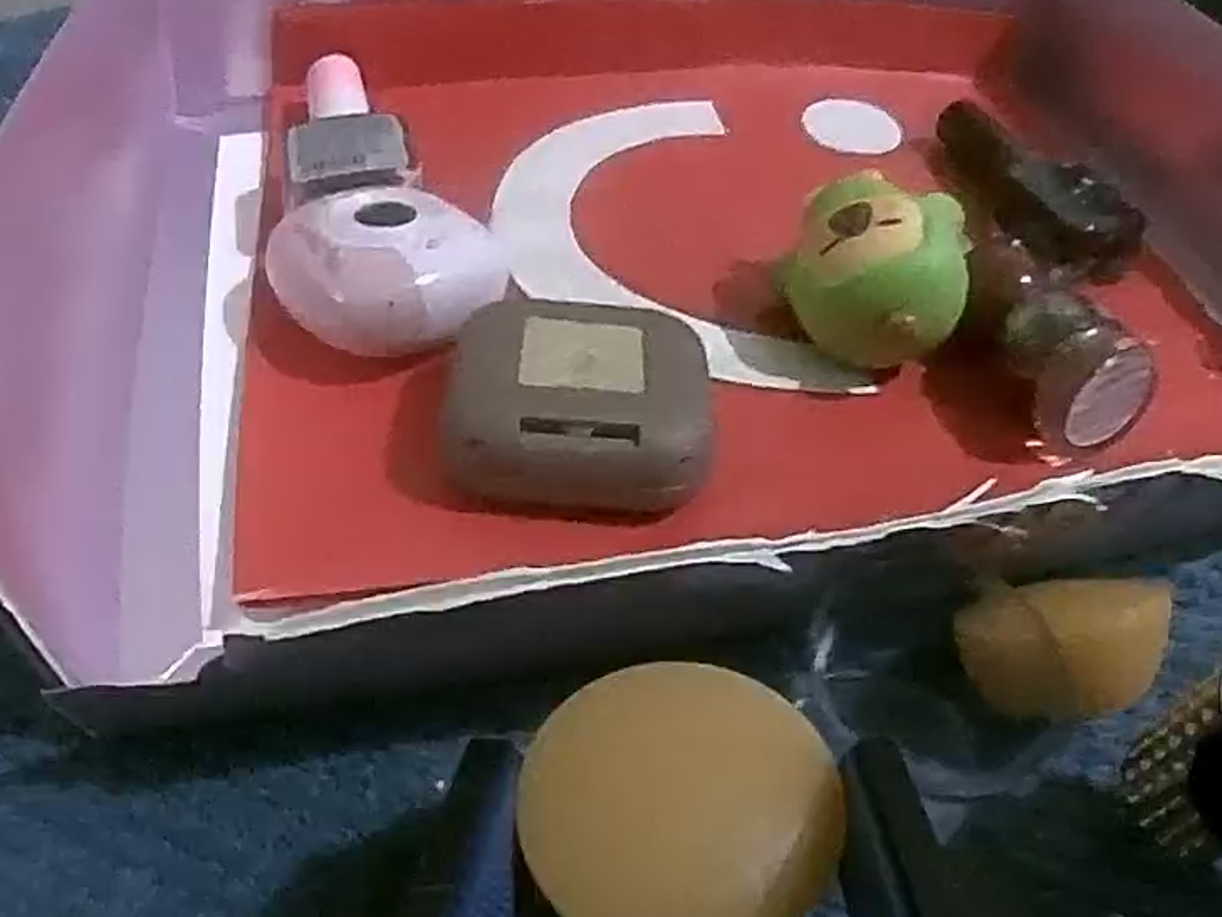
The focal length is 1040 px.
The green toy width? (Unit: inches)

1.6 inches

How far is it from the orange ball located at (677, 833) over to the box located at (47, 427)? (Unit: inches)

4.7 inches

closest to cam between the grey case and the orange ball?

The orange ball

